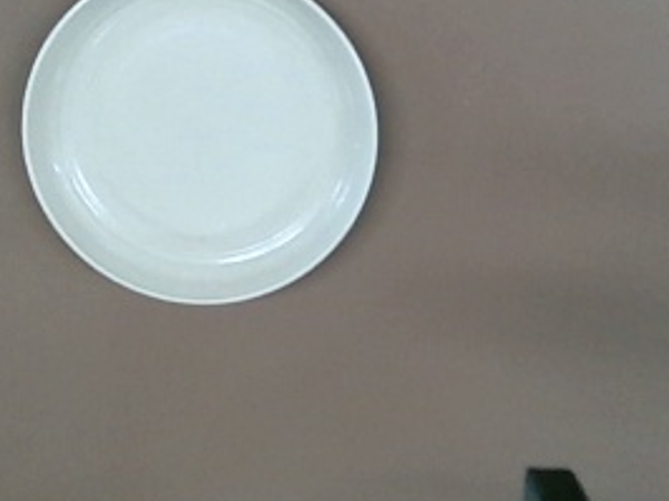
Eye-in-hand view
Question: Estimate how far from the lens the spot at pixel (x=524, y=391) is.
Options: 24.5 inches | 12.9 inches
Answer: 24.5 inches

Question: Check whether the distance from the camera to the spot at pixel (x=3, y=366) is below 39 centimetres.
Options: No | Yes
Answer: No

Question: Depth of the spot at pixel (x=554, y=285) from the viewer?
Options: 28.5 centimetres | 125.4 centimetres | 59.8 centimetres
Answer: 59.8 centimetres

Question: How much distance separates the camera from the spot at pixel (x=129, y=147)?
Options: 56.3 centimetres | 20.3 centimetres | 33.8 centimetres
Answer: 56.3 centimetres

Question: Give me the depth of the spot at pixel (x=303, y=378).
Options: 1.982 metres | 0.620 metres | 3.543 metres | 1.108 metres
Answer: 0.620 metres

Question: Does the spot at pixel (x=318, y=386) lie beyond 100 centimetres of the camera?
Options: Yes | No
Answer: No

